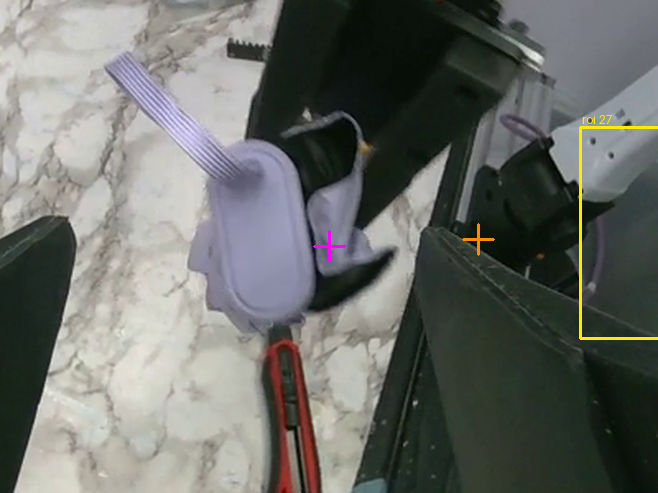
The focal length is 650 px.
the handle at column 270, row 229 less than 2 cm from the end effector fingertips no
